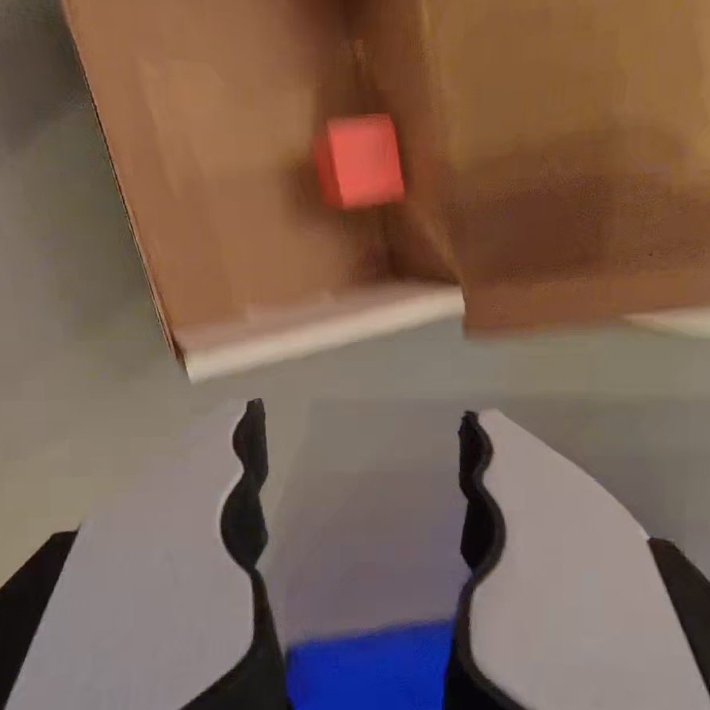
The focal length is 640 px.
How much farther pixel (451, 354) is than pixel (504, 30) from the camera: 0.095 m.
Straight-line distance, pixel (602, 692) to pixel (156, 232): 0.229 m.
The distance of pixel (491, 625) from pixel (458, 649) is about 0.006 m.
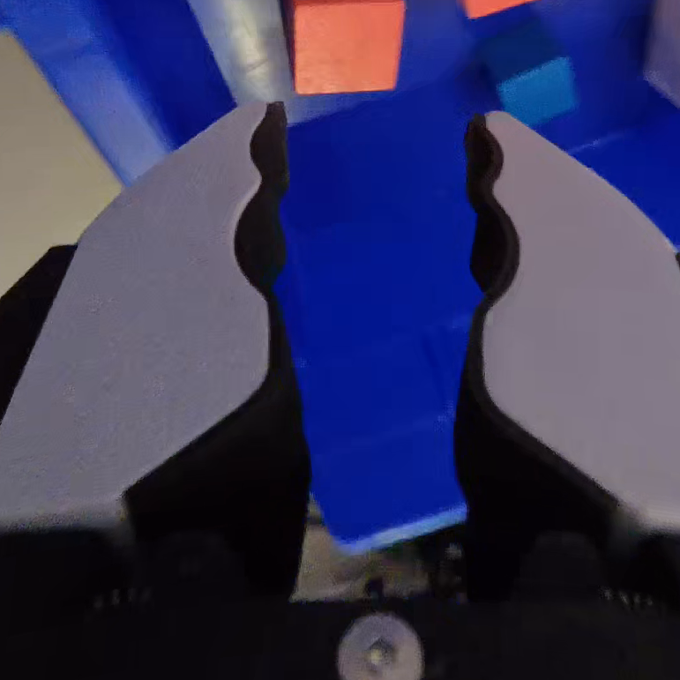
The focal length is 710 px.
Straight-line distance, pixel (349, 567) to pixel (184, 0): 3.511 m.
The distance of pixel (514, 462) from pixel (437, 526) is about 0.141 m.
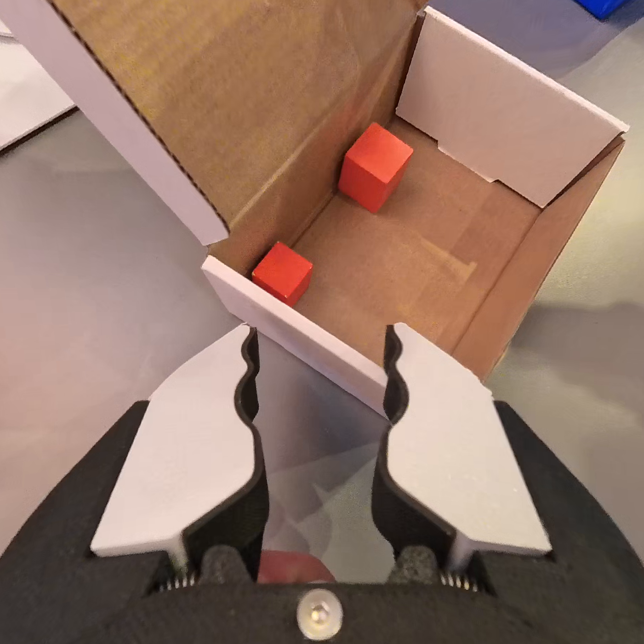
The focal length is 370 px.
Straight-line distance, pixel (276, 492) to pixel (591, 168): 0.210 m.
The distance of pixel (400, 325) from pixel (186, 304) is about 0.112 m.
